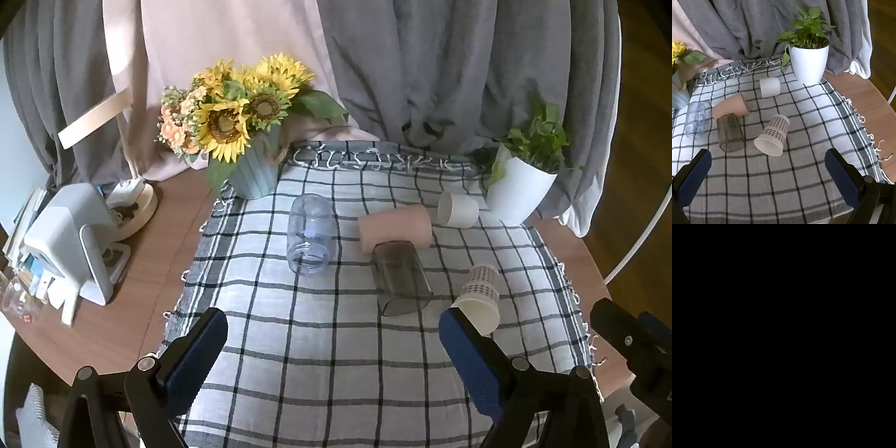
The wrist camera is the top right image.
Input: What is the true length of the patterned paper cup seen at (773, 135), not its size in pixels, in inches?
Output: 4.3 inches
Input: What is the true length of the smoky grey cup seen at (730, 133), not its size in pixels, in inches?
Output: 4.2 inches
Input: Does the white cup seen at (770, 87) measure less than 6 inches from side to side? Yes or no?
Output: yes
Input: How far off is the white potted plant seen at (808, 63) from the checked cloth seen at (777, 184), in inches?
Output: 14.5 inches
